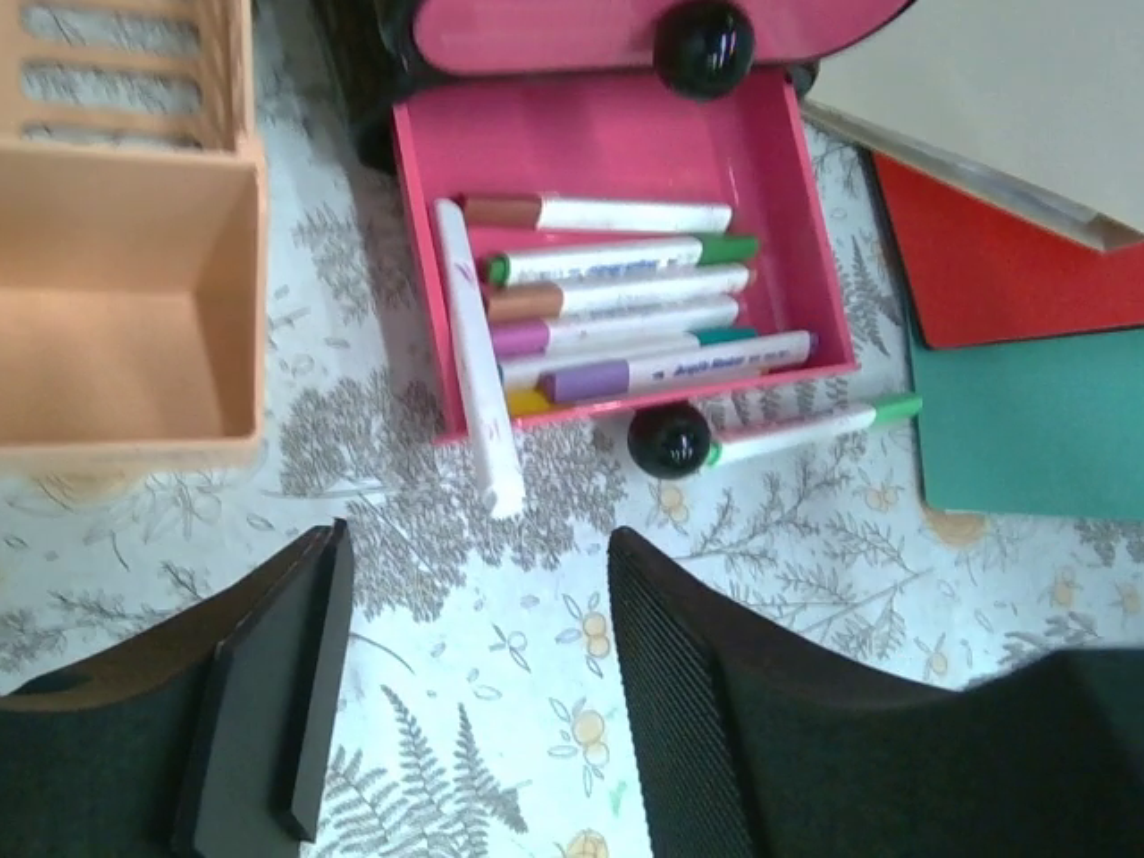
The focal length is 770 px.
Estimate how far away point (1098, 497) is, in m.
0.384
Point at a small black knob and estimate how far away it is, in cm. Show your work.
Position in the image: (706, 36)
Endpoints: (655, 50), (753, 50)
Apparent span = 753 - 655 = 98 px
Actual span ~ 2.9 cm
Depth = focal length * actual span / apparent span = 770 * 2.9 / 98 = 22.8 cm
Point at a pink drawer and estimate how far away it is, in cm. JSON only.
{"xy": [585, 134], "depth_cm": 31.3}
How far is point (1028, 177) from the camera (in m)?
0.365
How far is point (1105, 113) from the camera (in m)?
0.384
